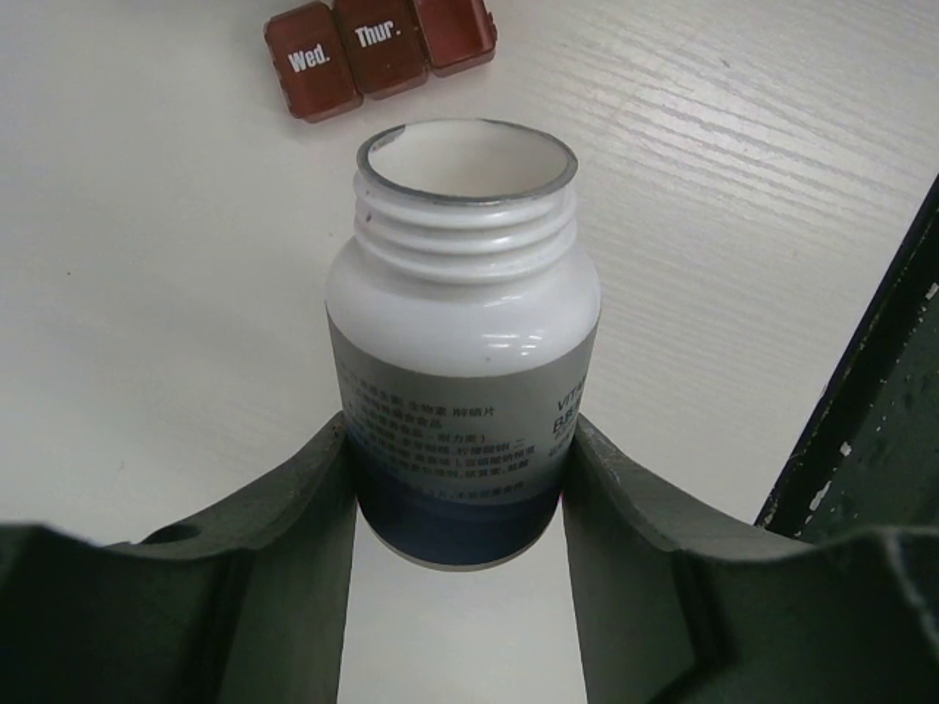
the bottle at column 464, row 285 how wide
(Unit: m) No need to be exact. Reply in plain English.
The true width of the bottle at column 464, row 285 is 0.05 meters.
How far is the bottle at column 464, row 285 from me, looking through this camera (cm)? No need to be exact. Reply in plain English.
The depth of the bottle at column 464, row 285 is 9 centimeters.
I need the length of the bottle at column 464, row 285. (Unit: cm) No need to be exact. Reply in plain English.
The span of the bottle at column 464, row 285 along its longest direction is 9 centimeters.
